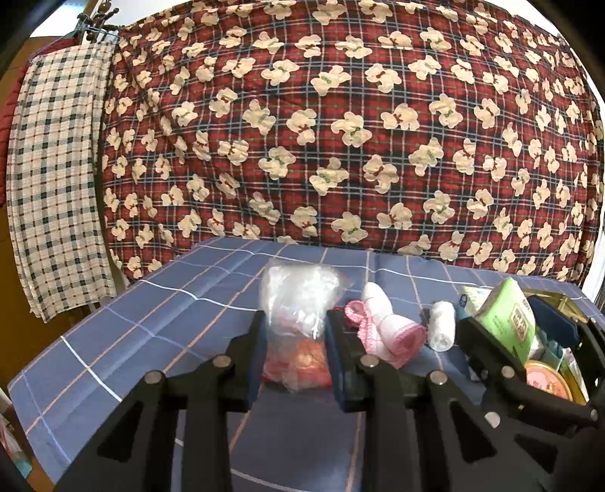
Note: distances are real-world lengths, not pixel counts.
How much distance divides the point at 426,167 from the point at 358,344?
0.43 m

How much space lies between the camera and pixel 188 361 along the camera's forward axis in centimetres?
19.9

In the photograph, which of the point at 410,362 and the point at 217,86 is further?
the point at 217,86

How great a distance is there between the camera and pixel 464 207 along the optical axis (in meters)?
0.39

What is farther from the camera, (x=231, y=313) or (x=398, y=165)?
(x=398, y=165)

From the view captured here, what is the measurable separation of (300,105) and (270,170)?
0.15 m

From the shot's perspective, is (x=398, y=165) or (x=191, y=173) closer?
(x=398, y=165)

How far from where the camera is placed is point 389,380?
6.4 centimetres

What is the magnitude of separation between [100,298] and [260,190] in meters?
0.73

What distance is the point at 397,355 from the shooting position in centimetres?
18.7

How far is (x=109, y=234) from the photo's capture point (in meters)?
0.60

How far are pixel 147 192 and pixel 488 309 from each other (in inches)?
30.07

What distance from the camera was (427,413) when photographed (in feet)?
0.18

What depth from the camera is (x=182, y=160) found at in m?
0.52

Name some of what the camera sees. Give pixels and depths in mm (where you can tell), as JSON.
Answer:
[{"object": "blue checked cloth", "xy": [151, 322], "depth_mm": 243}, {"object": "clear plastic bag", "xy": [299, 303]}]

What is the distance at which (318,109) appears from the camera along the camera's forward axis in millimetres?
381

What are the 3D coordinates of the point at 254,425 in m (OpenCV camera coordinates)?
(-0.032, 0.129, 0.143)

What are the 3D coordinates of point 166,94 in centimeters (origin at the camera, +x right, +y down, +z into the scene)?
(-33.7, -42.6, 41.6)
